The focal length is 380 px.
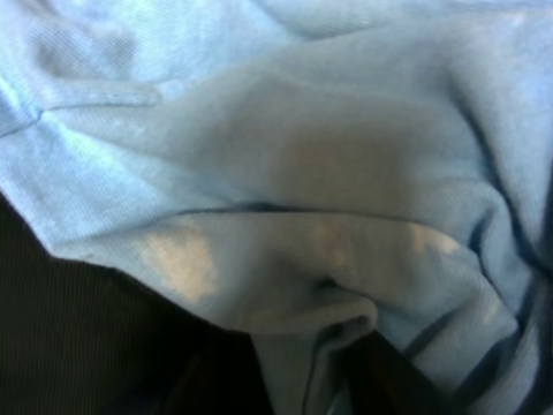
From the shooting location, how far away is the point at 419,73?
0.247ft

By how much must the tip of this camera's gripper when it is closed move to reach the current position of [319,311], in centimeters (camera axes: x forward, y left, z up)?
(-1.7, -0.8, 1.3)

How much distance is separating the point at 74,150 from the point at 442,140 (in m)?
0.076

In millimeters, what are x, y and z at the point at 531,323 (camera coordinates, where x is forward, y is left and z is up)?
(74, -52, -23)

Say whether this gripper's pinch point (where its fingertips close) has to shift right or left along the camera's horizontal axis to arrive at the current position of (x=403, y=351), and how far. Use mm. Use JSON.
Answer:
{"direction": "right", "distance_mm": 26}

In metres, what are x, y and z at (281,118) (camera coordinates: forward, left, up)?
(0.076, -0.001, 0.018)

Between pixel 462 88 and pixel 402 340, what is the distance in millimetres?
54

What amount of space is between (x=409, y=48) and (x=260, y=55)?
3.1cm

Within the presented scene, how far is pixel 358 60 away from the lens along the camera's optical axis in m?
0.077

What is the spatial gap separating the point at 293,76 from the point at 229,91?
0.54 inches

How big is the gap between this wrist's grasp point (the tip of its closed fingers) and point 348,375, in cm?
1.9

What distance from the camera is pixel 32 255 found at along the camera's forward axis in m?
0.090

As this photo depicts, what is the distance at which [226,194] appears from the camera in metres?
0.078

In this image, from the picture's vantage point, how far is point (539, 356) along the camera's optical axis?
7.3 cm

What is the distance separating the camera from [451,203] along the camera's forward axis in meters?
0.075

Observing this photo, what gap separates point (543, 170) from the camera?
0.237 feet

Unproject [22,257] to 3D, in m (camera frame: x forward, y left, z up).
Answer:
(0.090, 0.061, -0.012)

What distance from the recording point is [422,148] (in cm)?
7.5

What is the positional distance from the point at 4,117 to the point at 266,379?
8.1 centimetres

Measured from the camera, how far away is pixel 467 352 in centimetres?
7.8

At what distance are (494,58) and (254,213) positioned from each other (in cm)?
5.8
